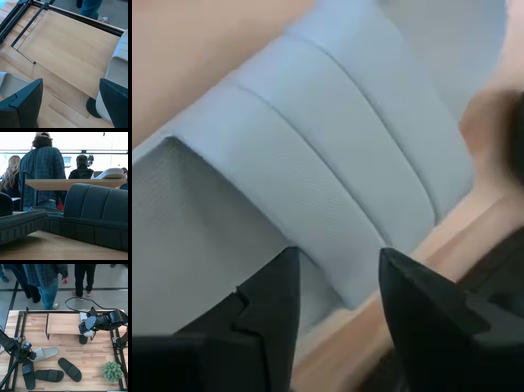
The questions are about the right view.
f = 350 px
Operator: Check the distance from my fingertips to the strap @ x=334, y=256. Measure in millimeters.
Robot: 17 mm.
